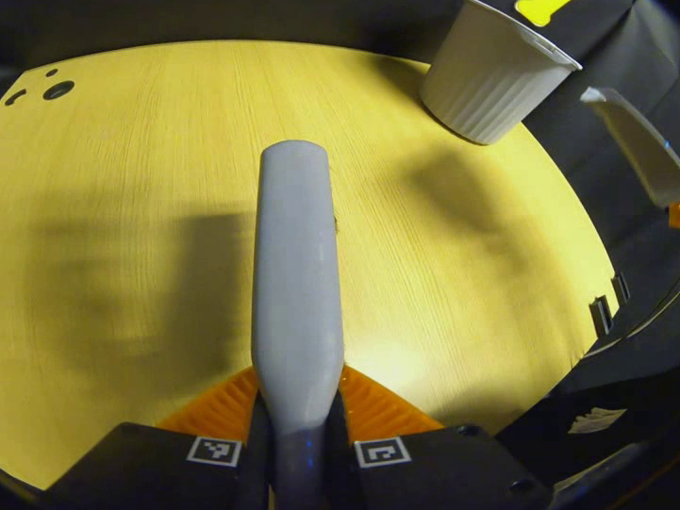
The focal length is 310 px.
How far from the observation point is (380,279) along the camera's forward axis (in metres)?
0.27

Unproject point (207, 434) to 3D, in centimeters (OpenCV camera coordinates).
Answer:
(-3.9, 6.8, 7.5)

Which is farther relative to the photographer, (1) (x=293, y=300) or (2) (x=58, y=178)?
(2) (x=58, y=178)

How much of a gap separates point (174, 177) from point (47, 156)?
7.12 inches

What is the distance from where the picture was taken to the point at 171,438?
0.06 m

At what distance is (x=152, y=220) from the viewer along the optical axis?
0.740 ft

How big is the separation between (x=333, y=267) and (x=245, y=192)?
18.0cm

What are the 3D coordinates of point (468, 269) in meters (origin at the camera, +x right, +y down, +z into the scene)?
(0.141, 0.020, 0.311)

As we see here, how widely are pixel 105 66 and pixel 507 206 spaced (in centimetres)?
66.0

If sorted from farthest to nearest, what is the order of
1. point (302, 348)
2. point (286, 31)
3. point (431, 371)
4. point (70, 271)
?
point (286, 31) > point (431, 371) > point (70, 271) > point (302, 348)

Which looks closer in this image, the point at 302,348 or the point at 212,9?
the point at 302,348

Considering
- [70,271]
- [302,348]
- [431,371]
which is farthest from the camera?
[431,371]

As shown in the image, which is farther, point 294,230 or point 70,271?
point 70,271

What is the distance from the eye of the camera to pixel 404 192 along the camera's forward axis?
1.069 ft

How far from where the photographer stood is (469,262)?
1.035 feet

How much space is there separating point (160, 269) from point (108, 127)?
8.44 inches

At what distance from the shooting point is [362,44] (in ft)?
1.42

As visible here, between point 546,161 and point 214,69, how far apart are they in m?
0.66

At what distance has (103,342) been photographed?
0.573ft

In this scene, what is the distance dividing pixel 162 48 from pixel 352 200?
42.5cm

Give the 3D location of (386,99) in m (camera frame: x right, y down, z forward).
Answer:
(0.078, -0.266, 0.401)

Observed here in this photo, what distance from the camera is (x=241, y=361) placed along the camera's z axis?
208 millimetres

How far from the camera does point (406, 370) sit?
247 mm
